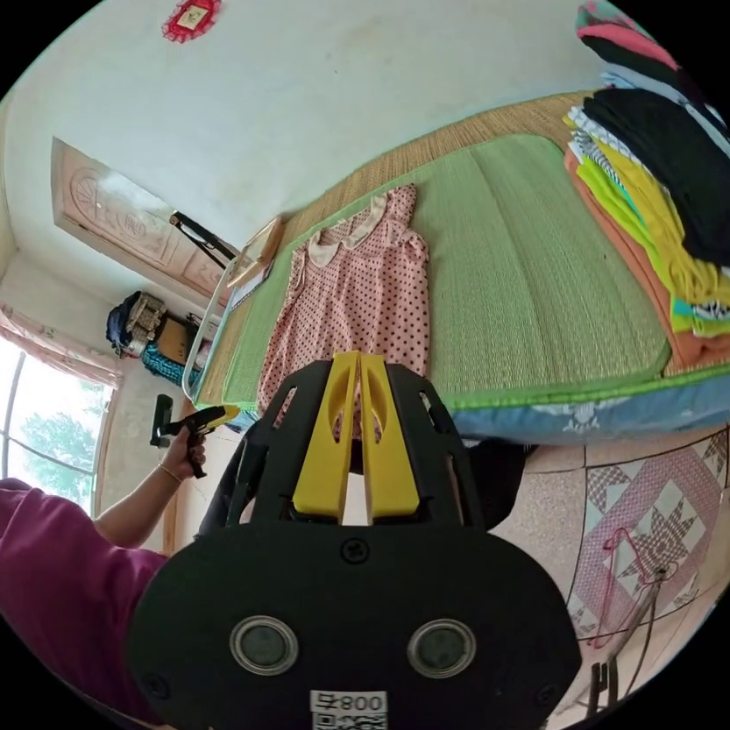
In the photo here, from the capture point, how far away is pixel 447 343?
16.75 inches

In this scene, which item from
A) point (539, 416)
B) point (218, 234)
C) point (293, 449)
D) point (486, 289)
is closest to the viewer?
point (293, 449)

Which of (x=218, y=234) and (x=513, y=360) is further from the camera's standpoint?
(x=218, y=234)

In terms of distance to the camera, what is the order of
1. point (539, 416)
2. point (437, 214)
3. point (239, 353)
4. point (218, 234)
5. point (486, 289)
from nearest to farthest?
point (539, 416) < point (486, 289) < point (437, 214) < point (239, 353) < point (218, 234)

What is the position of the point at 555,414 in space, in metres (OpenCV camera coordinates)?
(0.275, 0.072, 0.290)

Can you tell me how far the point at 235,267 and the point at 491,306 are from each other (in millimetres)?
1513

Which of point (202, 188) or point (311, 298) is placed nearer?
point (311, 298)

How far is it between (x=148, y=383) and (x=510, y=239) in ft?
13.61

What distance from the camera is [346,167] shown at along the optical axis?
963 mm

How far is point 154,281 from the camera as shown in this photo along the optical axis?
1.93 metres

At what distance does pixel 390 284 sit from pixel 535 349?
1.149ft

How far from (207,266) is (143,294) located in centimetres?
106.6

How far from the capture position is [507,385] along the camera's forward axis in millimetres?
331

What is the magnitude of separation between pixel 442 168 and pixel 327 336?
64.4 cm

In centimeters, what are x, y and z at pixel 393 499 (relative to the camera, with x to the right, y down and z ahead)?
(0.8, 3.7, 6.2)

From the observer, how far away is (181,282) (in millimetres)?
2153

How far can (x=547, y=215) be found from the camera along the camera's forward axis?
0.36 m

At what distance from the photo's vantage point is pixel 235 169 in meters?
0.95

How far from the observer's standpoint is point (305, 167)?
968 mm

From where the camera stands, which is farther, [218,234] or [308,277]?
[218,234]

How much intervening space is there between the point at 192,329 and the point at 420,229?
3115 millimetres

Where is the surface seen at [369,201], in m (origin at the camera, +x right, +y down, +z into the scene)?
(0.021, -0.592, 0.778)

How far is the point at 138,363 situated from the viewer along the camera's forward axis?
2600mm
